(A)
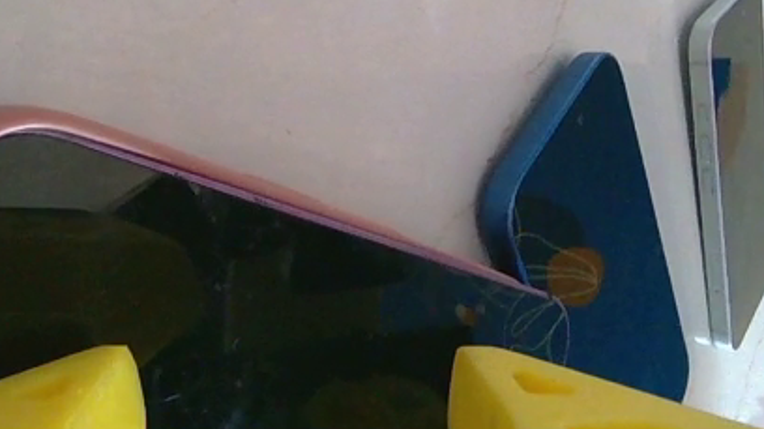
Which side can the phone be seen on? right
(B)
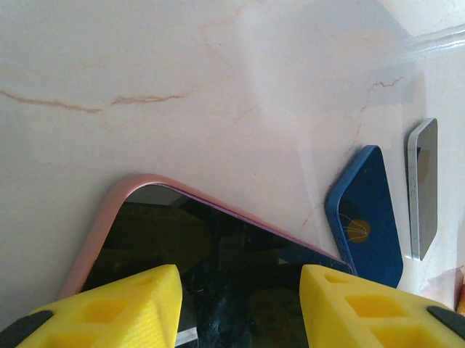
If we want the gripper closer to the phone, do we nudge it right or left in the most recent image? right
